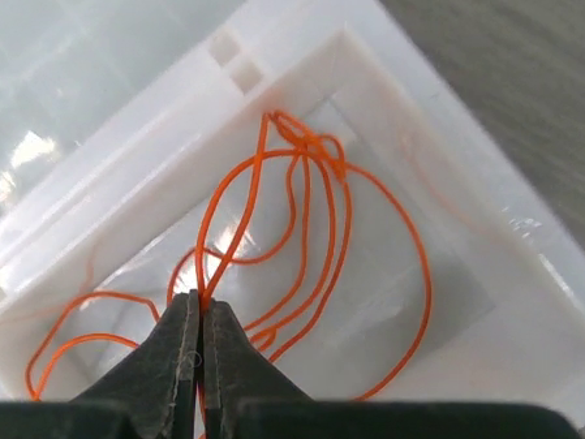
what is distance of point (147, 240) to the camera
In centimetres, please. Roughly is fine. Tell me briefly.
Its depth is about 21cm.

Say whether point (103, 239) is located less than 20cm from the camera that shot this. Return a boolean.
True

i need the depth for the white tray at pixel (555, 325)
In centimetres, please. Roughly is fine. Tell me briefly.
Its depth is about 15cm.

